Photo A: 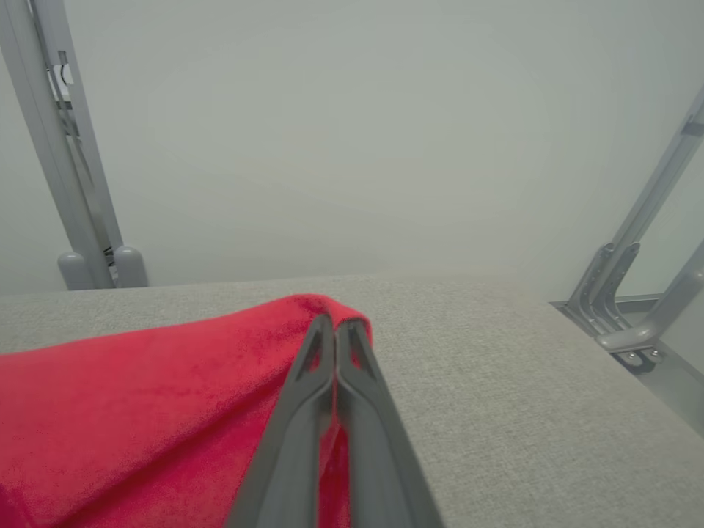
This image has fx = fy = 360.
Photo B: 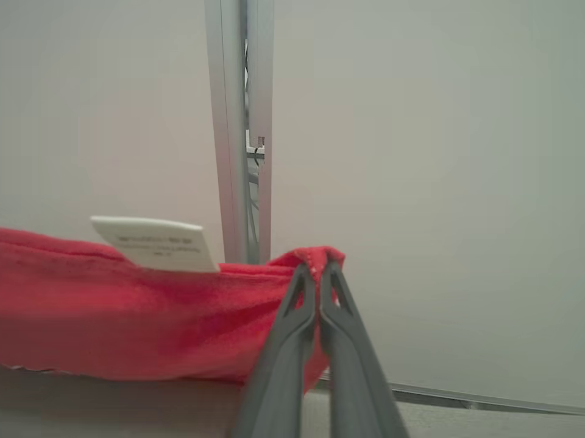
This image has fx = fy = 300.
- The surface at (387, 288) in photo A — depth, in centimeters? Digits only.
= 32.1
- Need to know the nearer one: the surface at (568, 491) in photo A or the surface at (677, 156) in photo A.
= surface at (568, 491) in photo A
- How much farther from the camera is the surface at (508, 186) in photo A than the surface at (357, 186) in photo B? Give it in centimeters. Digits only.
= 25.8
